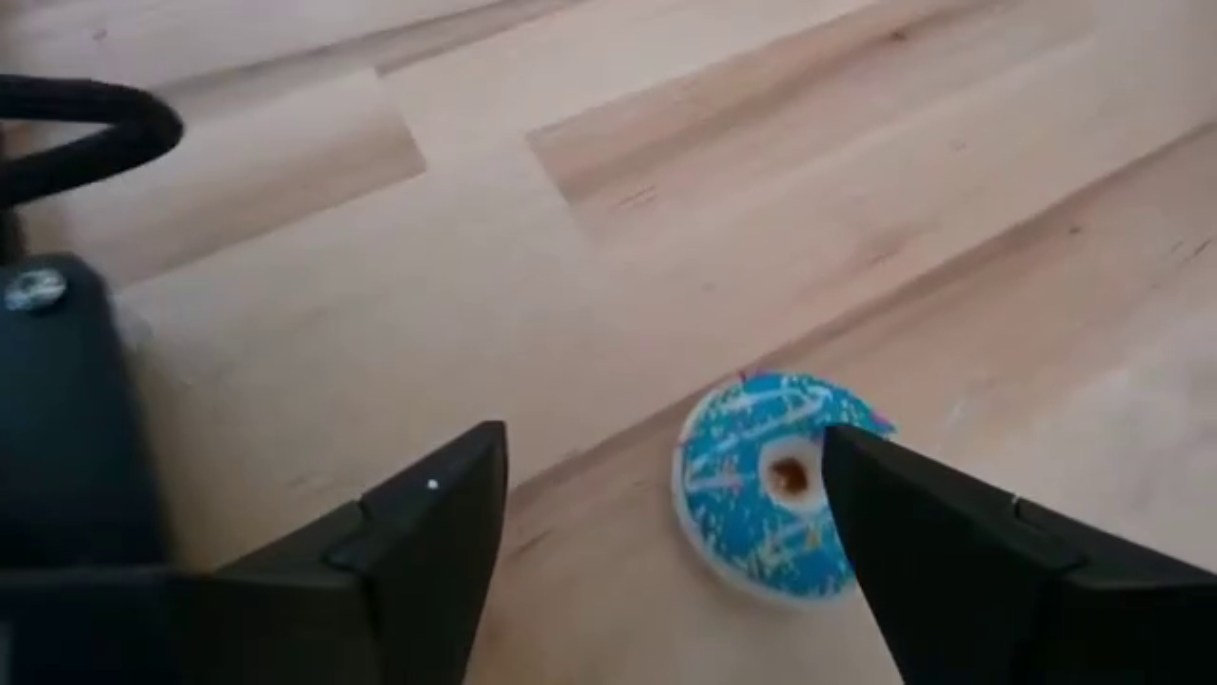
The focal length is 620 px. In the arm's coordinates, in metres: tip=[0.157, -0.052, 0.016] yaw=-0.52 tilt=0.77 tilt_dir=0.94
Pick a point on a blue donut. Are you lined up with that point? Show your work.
Blue donut: pixel (778, 484)
Where the gripper would land if it went straight down: (641, 494)
Error right in the picture ≈ 0.025 m
Error up in the picture ≈ -0.002 m
Picture right, in the arm's axes = (cos(yaw), sin(yaw)) = (cos(-0.52), sin(-0.52)) = (0.868, -0.497)
Picture up, in the arm's axes = (-sin(yaw), cos(yaw)) = (0.497, 0.868)
Move = error right · picture right + error up · picture up = 0.025 · (0.868, -0.497) + (-0.002) · (0.497, 0.868) = (0.021, -0.014) m
Target = tip + move = (0.157, -0.052) + (0.021, -0.014) = (0.178, -0.066) m
Distance to move = √(0.021² + (-0.014)²) = 0.025 m
Lined up (within 0.02 m)? 0.025 ≥ 0.02, so no
